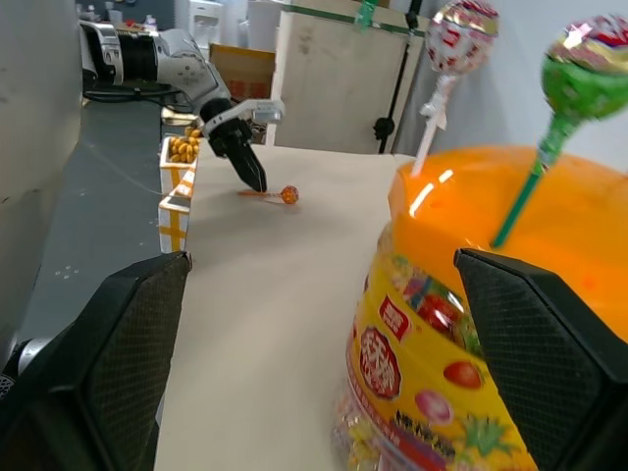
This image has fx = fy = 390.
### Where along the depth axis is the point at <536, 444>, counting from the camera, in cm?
Looks like 6.9 centimetres.

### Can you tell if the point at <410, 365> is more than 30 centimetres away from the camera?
no

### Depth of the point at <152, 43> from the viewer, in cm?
42.9 centimetres.

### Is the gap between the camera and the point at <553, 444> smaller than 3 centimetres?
no

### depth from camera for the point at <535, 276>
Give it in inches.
It's roughly 2.9 inches from the lens.

